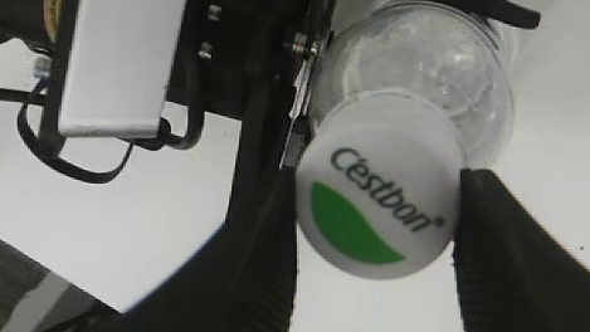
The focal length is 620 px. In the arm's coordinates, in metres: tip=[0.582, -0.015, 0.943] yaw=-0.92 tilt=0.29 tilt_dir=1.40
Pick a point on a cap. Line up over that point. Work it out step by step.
Cap: pixel (379, 200)
Where the gripper would land: (379, 216)
Error right in the picture ≈ 0.001 m
Error up in the picture ≈ 0.007 m
Picture right, in the arm's axes = (cos(yaw), sin(yaw)) = (cos(-0.92), sin(-0.92)) = (0.606, -0.796)
Picture up, in the arm's axes = (-sin(yaw), cos(yaw)) = (0.796, 0.606)
Move = error right × picture right + error up × picture up = 0.001 × (0.606, -0.796) + 0.007 × (0.796, 0.606) = (0.006, 0.003) m
Target = tip + move = (0.582, -0.015) + (0.006, 0.003) = (0.588, -0.012) m
Distance to move = √(0.006² + 0.003²) = 0.007 m
Lined up before the move (within 0.02 m)? 0.007 < 0.02, so yes
